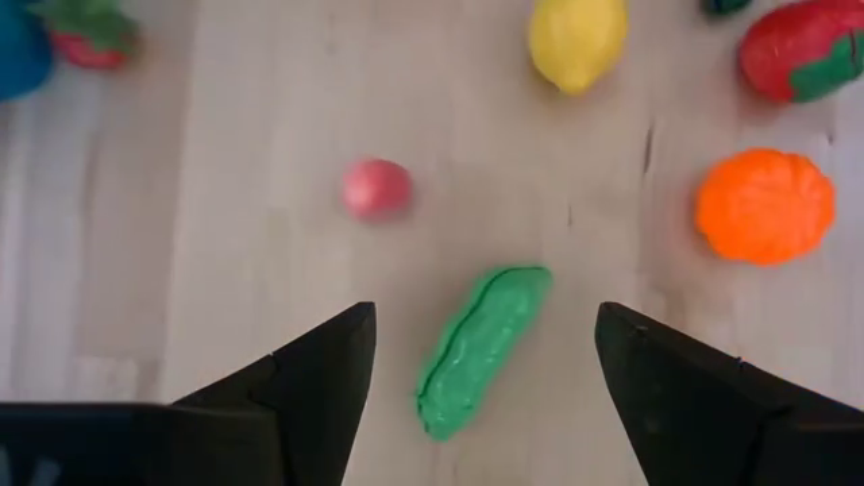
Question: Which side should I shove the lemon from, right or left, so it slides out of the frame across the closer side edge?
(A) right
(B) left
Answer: (B) left

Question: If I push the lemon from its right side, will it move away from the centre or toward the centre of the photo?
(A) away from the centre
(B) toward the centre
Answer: (B) toward the centre

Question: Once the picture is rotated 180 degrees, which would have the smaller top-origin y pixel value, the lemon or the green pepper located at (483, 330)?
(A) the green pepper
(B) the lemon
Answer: (A) the green pepper

